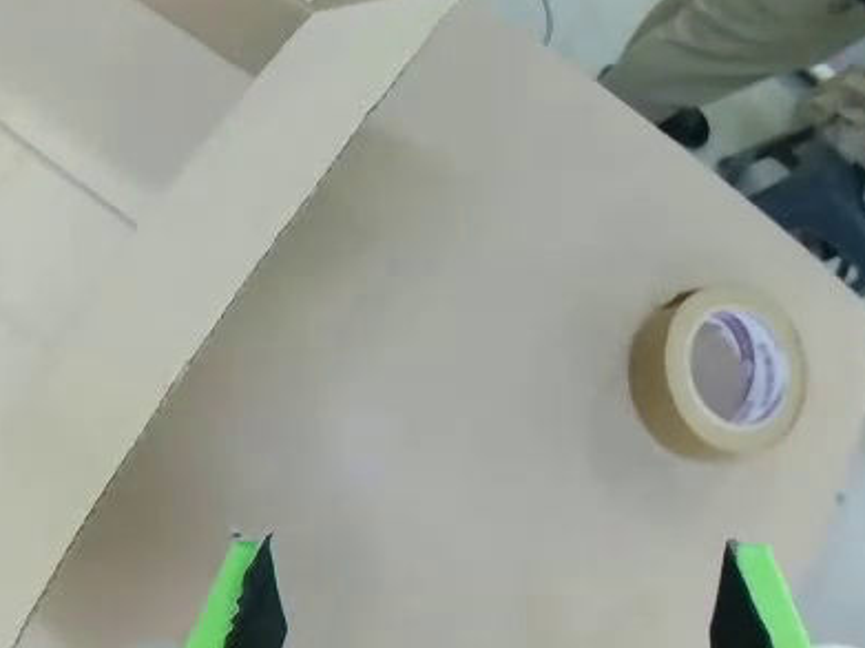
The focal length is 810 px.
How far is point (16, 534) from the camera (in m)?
0.255
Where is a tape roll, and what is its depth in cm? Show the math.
Pixel: (717, 357)
Edge pixels: (713, 288), (720, 454)
Span in pixels = √((720 - 713)² + (454 - 288)²) = 166 px
Physical span ≈ 10.6 cm
Depth = focal length × physical span / span in pixels = 810 × 10.6 / 166 = 51.7 cm
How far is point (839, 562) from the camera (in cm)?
156.2
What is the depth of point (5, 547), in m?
0.256
